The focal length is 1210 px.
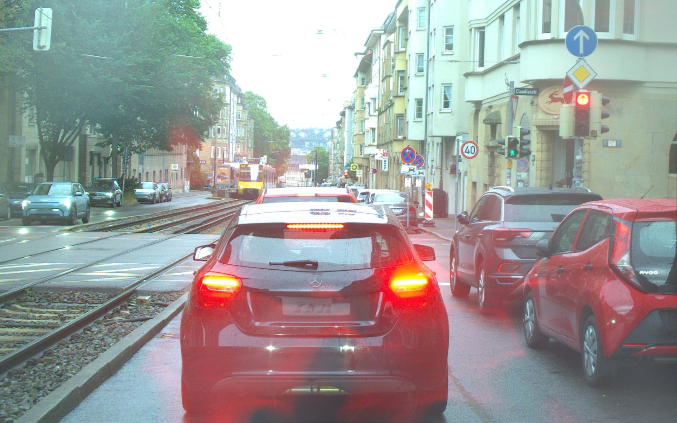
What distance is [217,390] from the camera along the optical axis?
24.9ft

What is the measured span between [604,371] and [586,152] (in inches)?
1204

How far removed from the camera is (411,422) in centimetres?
779

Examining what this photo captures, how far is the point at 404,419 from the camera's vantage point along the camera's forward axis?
7.64 m

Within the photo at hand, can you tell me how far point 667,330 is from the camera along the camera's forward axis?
9.00m

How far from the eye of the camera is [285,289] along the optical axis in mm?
7591

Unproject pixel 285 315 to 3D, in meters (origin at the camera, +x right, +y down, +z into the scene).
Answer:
(-0.32, 0.68, 7.58)

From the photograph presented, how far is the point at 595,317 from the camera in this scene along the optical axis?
31.7 feet

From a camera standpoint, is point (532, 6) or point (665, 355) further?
point (532, 6)

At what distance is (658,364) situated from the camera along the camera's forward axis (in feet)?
30.3

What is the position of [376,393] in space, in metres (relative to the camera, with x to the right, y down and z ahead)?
(0.25, 1.15, 7.52)

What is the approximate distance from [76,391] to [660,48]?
28.4m

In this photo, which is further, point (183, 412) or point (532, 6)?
point (532, 6)

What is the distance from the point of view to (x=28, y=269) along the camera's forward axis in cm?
1980

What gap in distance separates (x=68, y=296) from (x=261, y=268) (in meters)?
9.74

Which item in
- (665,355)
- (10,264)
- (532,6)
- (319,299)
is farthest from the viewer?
(532,6)

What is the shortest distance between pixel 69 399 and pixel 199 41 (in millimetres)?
67379

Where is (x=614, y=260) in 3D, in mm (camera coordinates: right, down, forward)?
(2130, 405, 9238)

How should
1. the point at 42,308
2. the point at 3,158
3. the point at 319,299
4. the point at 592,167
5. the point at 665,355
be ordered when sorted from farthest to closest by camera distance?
the point at 3,158, the point at 592,167, the point at 42,308, the point at 665,355, the point at 319,299

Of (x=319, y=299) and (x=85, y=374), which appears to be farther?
(x=85, y=374)

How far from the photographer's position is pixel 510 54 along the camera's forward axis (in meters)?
44.7

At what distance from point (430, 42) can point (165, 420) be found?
6584cm

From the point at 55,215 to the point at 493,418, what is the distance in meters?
37.1
